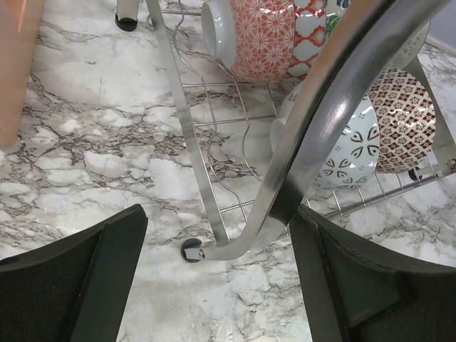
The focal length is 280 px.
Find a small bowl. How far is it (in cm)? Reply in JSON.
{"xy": [401, 100], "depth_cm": 24.6}
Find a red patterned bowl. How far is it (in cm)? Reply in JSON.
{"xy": [249, 33], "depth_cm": 23.8}
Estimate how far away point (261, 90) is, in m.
0.363
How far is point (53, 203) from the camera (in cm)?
23.9
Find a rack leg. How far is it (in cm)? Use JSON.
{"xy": [129, 14], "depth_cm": 31.1}
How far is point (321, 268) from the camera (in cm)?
10.0
